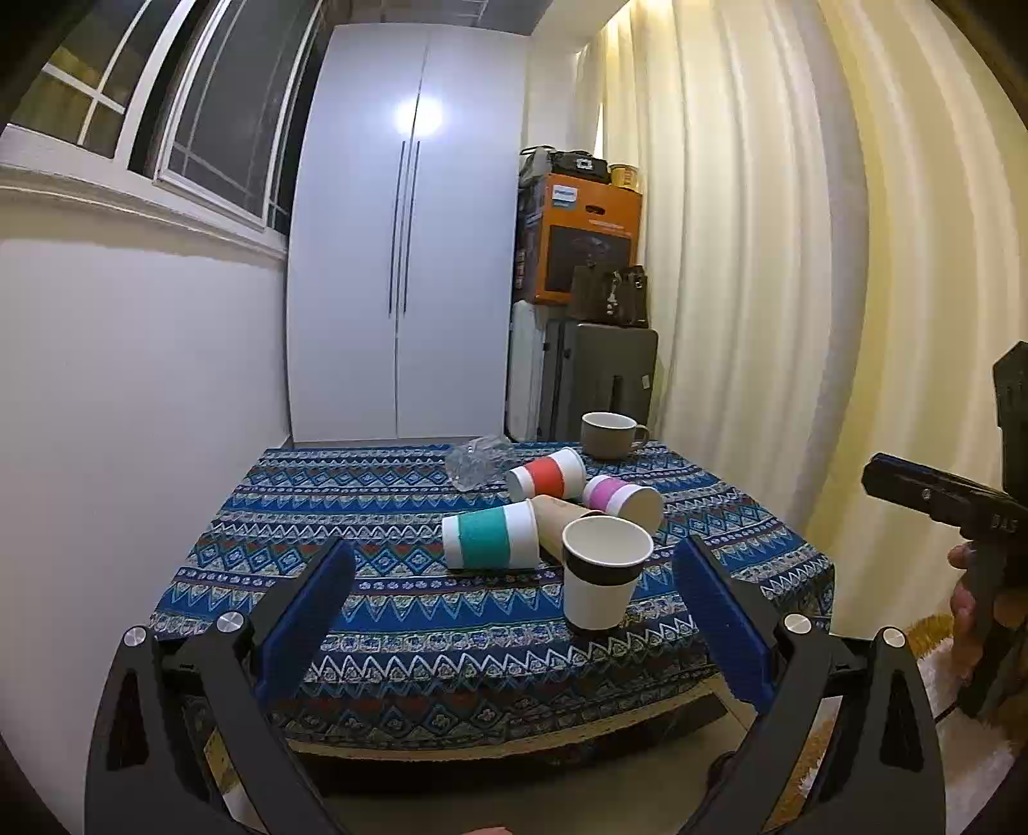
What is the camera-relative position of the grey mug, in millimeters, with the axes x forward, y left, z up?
(675, -166, -10)
